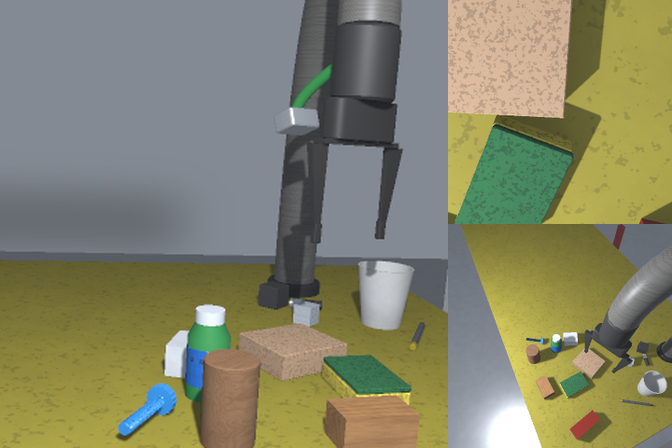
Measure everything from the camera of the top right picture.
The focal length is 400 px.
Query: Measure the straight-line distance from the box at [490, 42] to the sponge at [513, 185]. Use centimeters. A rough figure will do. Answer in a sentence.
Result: In the real scene, the box at [490, 42] and the sponge at [513, 185] are separated by 10 cm, point to point.
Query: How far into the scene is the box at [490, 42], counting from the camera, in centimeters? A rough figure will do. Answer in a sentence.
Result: The box at [490, 42] is at a depth of 24 cm.
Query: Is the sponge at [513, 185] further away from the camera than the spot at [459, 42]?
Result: yes
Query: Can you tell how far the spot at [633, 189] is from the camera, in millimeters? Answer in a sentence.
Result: The spot at [633, 189] lies at roughly 318 mm from the camera.
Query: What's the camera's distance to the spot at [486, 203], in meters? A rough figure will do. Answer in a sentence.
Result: The camera is separated from the spot at [486, 203] by 0.29 m.
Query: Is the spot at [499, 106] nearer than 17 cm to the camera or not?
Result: no
